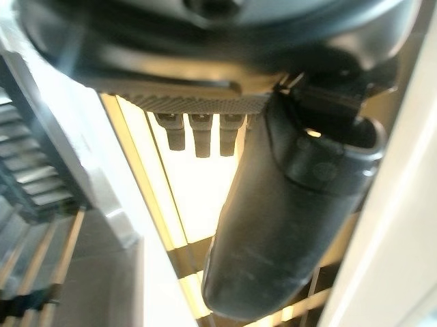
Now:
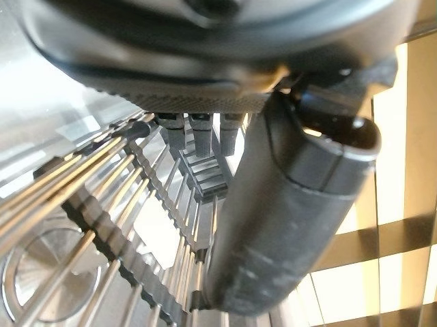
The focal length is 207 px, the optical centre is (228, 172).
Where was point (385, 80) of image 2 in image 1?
on the gripper
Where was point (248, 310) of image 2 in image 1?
on the gripper
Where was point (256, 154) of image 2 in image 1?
on the gripper
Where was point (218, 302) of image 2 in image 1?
on the gripper
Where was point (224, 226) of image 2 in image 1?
on the gripper
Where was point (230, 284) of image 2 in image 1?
on the gripper
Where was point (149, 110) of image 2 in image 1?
on the gripper
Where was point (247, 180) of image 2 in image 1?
on the gripper
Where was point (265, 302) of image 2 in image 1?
on the gripper
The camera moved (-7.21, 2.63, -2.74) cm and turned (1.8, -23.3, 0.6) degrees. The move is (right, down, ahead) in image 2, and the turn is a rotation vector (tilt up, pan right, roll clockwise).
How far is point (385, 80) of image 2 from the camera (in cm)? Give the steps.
In image 1: it moves with the camera, so can't triangulate
Estimated depth: about 5.4 cm
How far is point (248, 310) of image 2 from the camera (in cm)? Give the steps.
In image 1: it moves with the camera, so can't triangulate
Estimated depth: about 7.6 cm
